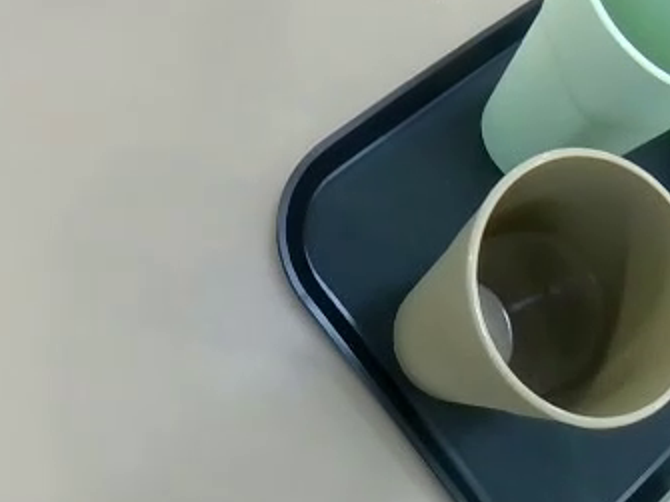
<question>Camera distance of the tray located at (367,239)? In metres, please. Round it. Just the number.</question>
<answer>0.37</answer>
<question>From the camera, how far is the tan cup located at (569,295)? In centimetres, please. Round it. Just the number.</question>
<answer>33</answer>
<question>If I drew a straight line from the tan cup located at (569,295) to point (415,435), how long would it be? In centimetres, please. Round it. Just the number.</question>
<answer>10</answer>
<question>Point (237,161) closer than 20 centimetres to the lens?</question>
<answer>No.</answer>
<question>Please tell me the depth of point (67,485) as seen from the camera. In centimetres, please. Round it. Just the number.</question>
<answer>33</answer>
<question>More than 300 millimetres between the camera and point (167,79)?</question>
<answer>Yes.</answer>
